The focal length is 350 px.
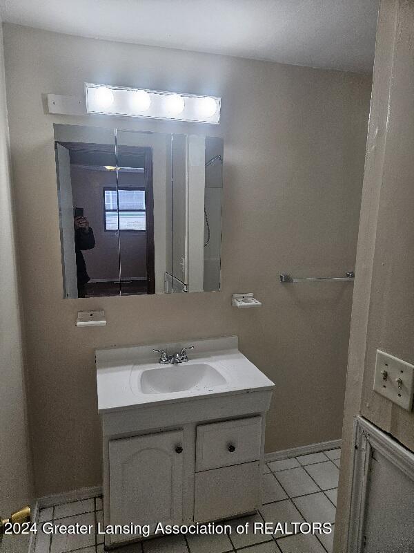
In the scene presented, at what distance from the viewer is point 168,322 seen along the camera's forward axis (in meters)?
1.87

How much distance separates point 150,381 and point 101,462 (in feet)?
1.94

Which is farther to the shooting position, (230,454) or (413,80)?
(230,454)

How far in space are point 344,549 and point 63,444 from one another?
56.1 inches

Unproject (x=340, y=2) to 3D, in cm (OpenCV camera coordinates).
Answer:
(50, -103, 131)

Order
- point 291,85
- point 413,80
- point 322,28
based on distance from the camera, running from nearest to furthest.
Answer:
point 413,80 < point 322,28 < point 291,85

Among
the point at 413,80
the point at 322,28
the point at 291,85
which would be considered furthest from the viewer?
the point at 291,85

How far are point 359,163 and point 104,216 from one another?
148 cm

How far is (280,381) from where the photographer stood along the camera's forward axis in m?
2.13

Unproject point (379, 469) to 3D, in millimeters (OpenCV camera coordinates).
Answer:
(428, 479, 867)

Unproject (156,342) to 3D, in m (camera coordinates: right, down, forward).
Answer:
(-0.27, 0.35, 1.87)

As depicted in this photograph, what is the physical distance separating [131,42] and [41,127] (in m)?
0.57

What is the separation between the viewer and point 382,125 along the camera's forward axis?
83cm

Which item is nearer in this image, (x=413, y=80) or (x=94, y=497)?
(x=413, y=80)

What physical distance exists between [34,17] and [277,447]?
8.38ft

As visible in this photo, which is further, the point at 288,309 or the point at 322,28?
the point at 288,309

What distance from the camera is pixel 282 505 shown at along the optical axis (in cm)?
188

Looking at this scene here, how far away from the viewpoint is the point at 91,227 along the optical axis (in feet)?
5.49

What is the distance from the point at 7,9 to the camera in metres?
1.36

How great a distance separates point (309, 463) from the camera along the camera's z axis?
2.20 m

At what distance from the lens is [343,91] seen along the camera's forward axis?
6.37ft

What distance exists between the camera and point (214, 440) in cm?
159

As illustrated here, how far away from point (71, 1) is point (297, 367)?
6.88 feet
